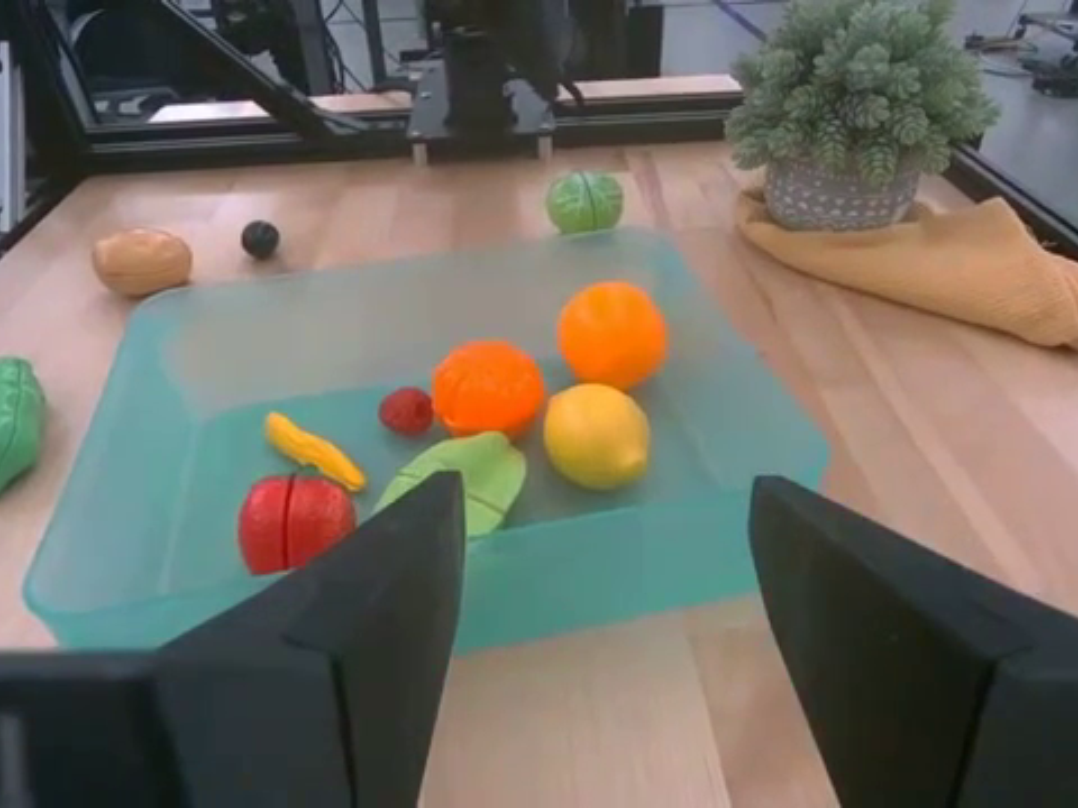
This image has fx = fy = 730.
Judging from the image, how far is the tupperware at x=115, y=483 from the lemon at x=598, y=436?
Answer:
Between the tupperware at x=115, y=483 and the lemon at x=598, y=436, the distance is 0.182m.
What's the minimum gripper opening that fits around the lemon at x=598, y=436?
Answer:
To fit around the lemon at x=598, y=436, the fingers should spread 0.043m.
